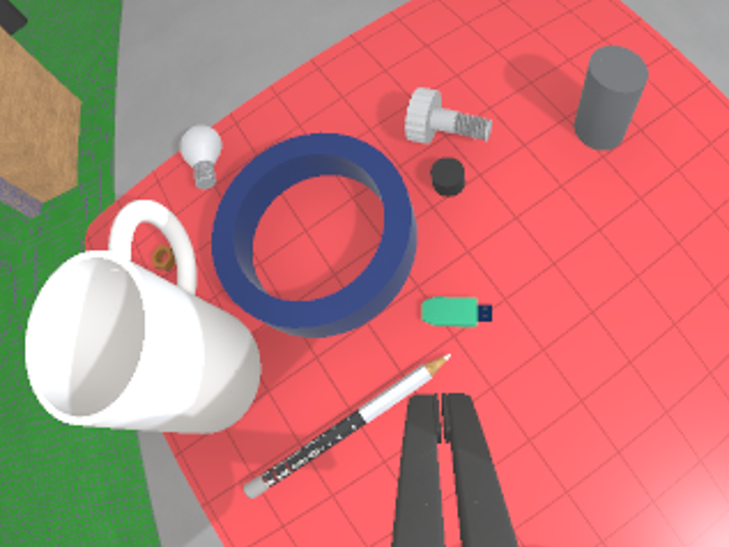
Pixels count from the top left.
Estimate the distance that separates the surface at (403, 359) and the pencil near (343, 428).
=> 43mm
From this vantage point, how far off is the mug near (106, 339)?
=> 231mm
how far away is the plug near (456, 311) from the camera in this shot
=> 244mm
Work out how far the surface at (311, 442) is from the camera's viewpoint.
=> 239mm
Check whether the distance from the camera to the cap near (447, 175) exceeds 100mm. True or false?
=> True
What's the distance between the plug near (456, 311) and the bolt near (431, 118)?
=> 98mm
what depth is the bolt near (431, 118) at
=> 261mm
What's the camera's distance to the pencil near (343, 428)?
=> 236mm
